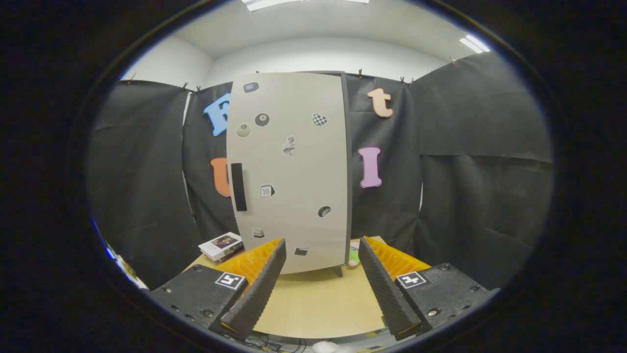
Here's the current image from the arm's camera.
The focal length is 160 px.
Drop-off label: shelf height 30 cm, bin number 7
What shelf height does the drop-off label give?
The label gives a shelf height of 30 cm.
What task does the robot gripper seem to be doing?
Approaching a cabinet, perhaps to open it
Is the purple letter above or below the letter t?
Below
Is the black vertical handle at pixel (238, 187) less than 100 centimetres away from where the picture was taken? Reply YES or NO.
YES
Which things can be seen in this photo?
A pale grey cabinet with stickers, colourful letters, black curtains, a wooden surface, a small box and a two-fingered gripper are in view.
